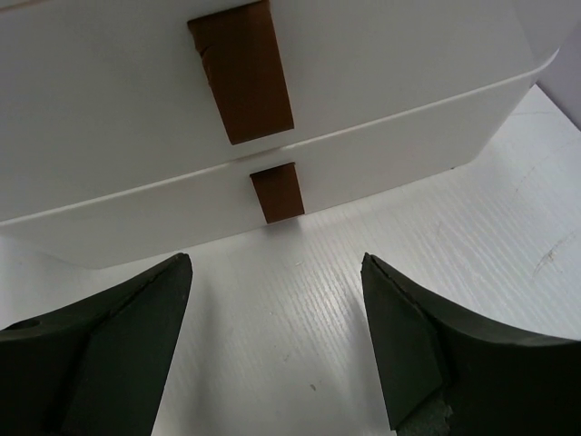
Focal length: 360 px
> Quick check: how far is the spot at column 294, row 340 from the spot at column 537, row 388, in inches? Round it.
6
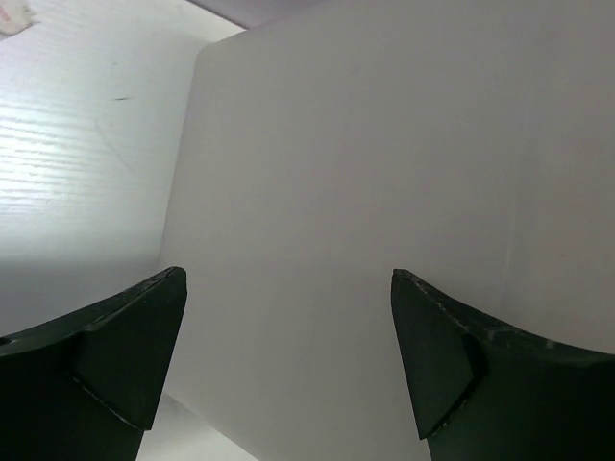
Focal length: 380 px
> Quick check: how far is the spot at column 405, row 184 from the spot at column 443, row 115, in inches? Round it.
1
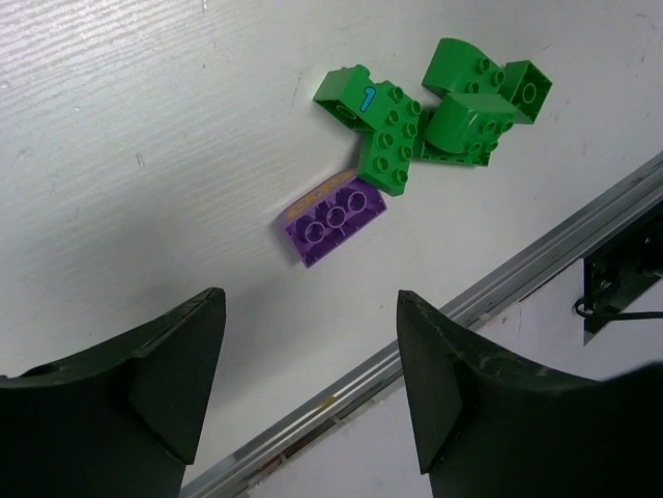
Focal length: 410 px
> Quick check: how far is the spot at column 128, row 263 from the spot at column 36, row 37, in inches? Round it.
4
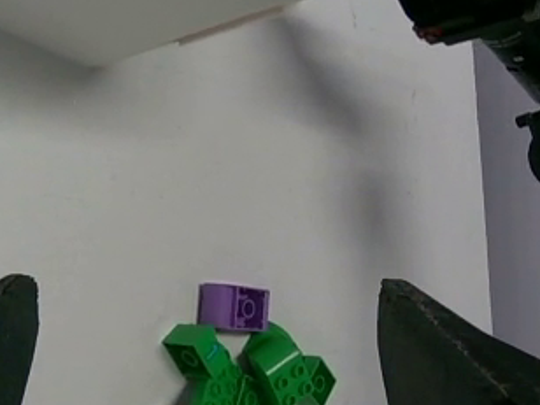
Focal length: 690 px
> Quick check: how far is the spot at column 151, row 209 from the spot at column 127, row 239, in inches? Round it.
1
